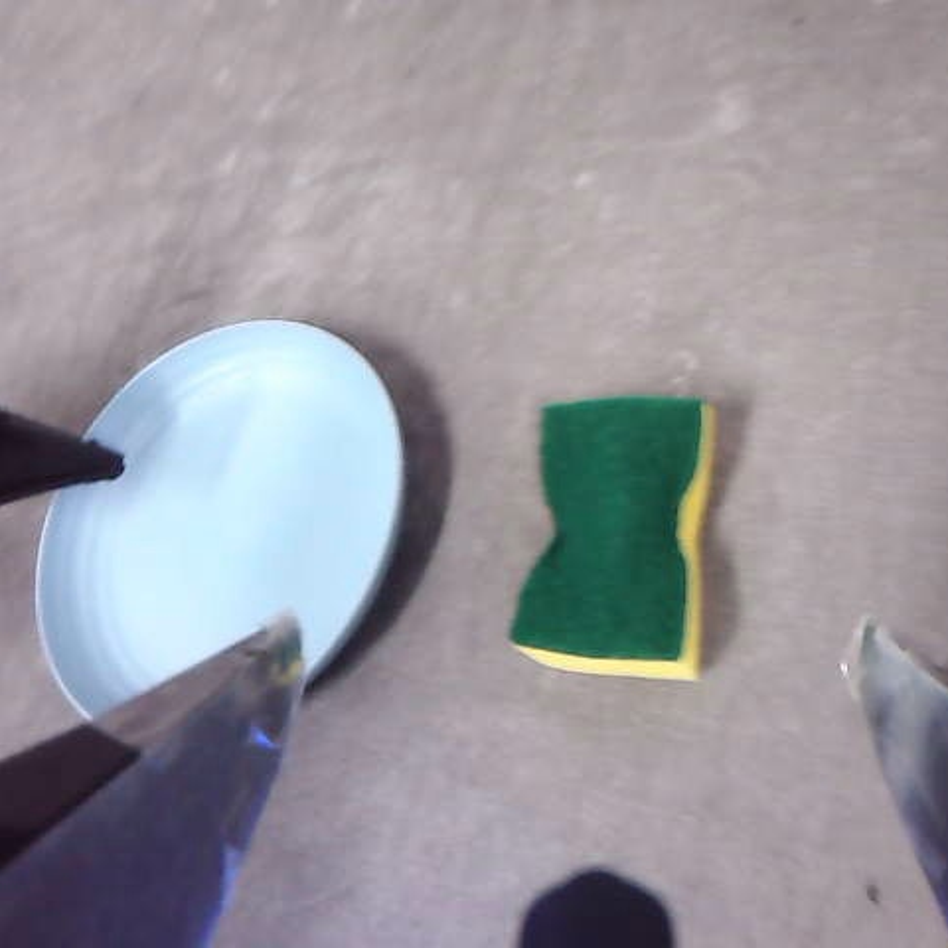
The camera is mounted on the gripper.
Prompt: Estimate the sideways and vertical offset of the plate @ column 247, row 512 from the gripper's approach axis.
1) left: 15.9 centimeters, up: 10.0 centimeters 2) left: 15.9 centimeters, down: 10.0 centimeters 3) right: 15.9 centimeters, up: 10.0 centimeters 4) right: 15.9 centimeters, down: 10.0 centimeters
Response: 2)

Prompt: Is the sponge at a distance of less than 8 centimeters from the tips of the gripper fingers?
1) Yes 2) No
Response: 2)

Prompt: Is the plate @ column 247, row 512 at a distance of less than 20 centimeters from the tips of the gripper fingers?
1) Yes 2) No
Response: 2)

